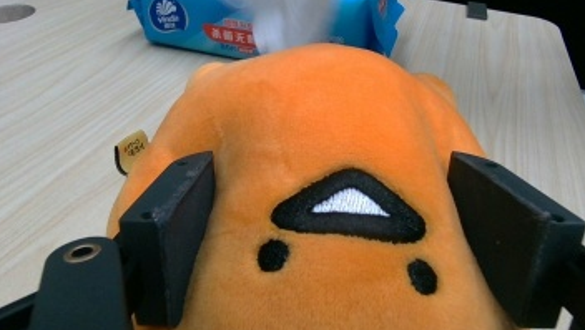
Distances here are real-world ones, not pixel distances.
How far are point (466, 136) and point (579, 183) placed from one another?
14.7 cm

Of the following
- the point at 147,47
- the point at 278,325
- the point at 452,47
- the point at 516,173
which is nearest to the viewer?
the point at 278,325

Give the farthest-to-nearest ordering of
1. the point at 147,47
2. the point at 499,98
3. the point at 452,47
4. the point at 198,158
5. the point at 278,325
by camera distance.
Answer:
the point at 452,47, the point at 147,47, the point at 499,98, the point at 198,158, the point at 278,325

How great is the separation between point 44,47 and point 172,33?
0.114 m

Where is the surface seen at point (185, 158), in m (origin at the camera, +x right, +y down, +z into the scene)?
(-0.027, -0.002, 0.090)

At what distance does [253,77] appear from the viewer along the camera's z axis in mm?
92

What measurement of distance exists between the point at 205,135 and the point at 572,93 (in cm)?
30.4

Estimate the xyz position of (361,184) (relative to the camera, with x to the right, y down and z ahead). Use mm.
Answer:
(15, 4, 78)

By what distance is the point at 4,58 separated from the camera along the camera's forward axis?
0.933 feet

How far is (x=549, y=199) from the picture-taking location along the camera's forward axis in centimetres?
7.1

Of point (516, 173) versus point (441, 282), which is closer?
point (441, 282)

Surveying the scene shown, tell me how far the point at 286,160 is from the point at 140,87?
8.51 inches

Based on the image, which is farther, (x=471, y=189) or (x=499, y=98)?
(x=499, y=98)

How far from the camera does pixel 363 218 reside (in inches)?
3.00

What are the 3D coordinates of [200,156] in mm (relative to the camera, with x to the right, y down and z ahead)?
(-23, -2, 90)

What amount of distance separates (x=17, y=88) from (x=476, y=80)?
344 mm

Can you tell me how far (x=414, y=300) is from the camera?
69 millimetres

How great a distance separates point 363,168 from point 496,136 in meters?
0.193

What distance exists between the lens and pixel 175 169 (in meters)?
0.084

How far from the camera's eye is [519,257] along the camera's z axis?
0.231 feet

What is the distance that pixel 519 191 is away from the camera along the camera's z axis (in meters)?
0.073

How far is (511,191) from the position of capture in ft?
0.241

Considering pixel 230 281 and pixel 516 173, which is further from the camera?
pixel 516 173
